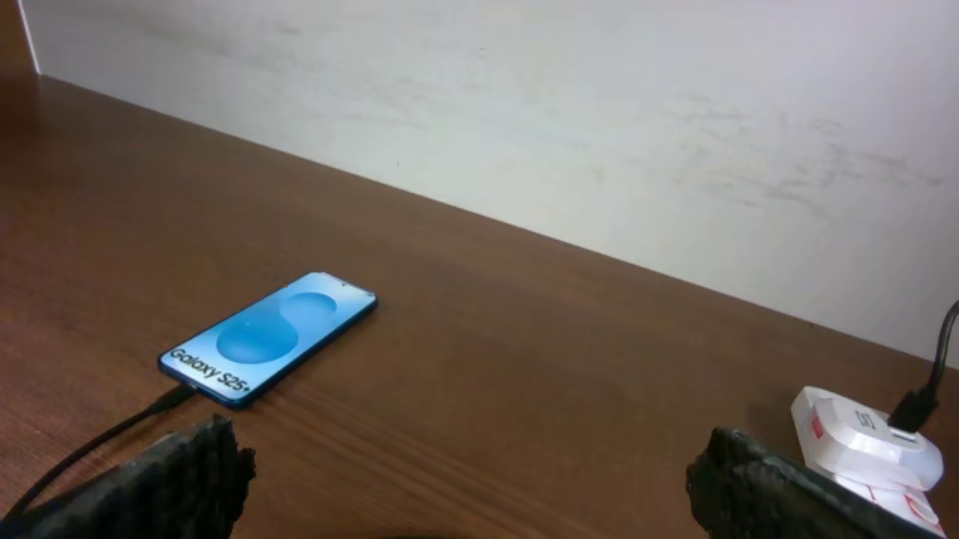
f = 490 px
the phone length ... 15.7 cm
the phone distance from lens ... 33.8 cm
